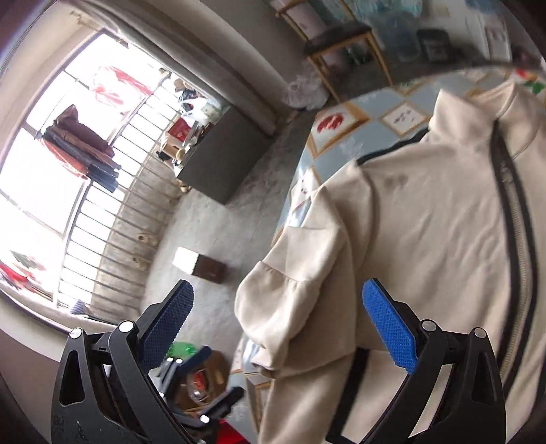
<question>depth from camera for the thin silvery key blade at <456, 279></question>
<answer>This photo doesn't show any thin silvery key blade.</answer>
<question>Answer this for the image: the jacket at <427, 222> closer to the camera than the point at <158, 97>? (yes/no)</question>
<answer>Yes</answer>
